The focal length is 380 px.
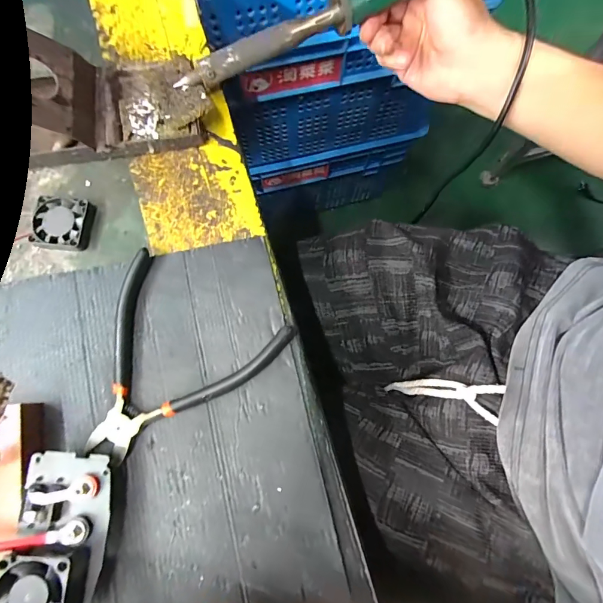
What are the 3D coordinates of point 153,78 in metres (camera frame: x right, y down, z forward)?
(-0.120, -0.181, 0.312)

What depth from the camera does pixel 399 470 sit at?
0.343 metres

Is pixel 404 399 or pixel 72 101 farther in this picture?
pixel 404 399

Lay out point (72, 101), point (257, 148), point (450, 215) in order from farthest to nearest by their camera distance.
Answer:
point (450, 215) > point (257, 148) > point (72, 101)

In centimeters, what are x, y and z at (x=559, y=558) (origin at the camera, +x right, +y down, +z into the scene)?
(20.2, 20.1, 30.1)

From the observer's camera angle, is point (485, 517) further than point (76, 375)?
Yes

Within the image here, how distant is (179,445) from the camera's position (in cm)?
27.0

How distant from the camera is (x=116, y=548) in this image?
0.251 metres

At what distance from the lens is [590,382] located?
0.299 m

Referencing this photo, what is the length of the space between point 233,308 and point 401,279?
0.186 meters

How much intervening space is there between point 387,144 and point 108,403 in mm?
751

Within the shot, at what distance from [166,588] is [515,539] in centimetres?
27.2

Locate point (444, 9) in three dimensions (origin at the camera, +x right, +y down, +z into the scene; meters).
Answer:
(0.113, -0.232, 0.305)

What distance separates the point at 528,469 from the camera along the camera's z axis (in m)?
0.306

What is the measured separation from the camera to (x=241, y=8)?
0.452 metres

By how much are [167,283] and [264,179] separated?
0.584 meters

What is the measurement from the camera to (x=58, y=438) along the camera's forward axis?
265mm

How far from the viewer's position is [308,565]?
0.833 ft

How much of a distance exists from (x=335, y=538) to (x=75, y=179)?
13.23 inches

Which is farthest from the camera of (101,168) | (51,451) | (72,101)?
(101,168)

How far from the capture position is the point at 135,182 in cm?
31.6

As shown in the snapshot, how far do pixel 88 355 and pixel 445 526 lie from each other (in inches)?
12.58

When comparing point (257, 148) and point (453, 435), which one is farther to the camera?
point (257, 148)
